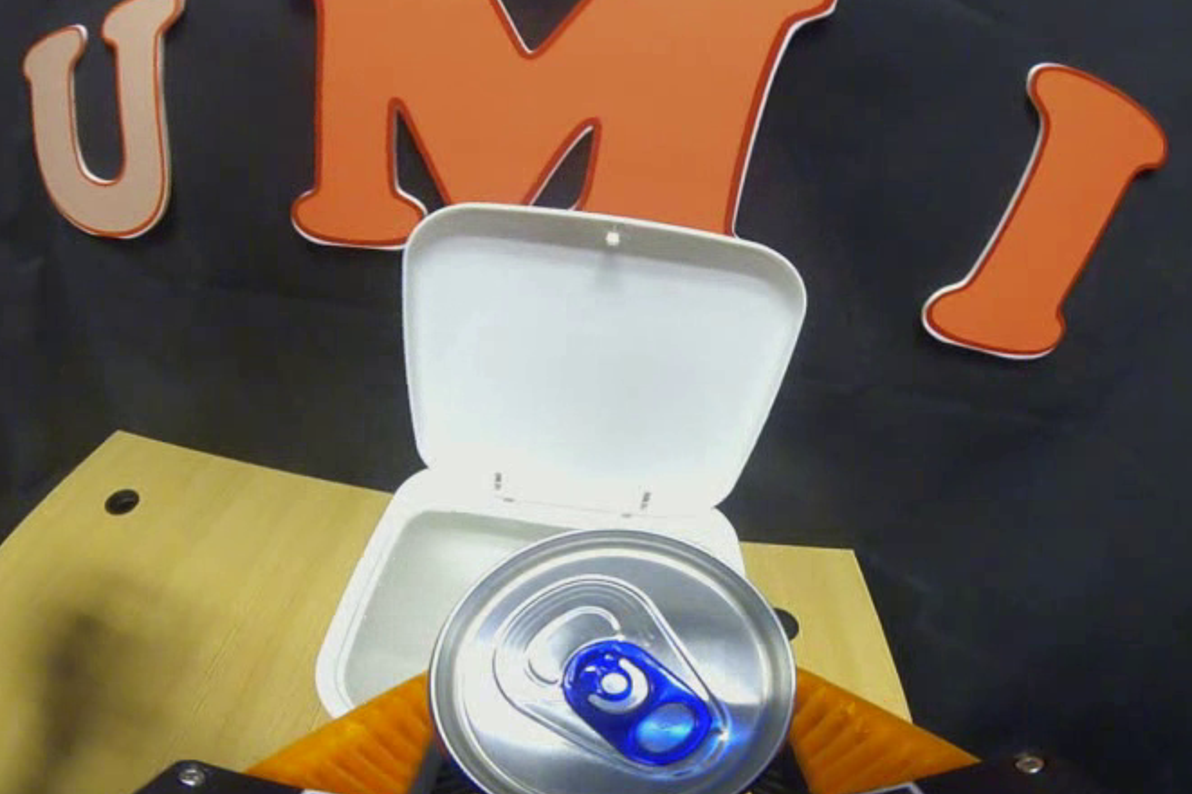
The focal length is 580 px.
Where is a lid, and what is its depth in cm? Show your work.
Location: (599, 329)
Edge pixels: (405, 339), (779, 381)
Apparent size = √((779 - 405)² + (381 - 339)²) = 376 px
Actual size ≈ 19.0 cm
Distance = focal length · actual size / apparent size = 580 · 19.0 / 376 = 29.3 cm
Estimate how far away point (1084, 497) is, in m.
0.518
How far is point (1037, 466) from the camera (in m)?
0.518
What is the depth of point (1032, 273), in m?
0.353
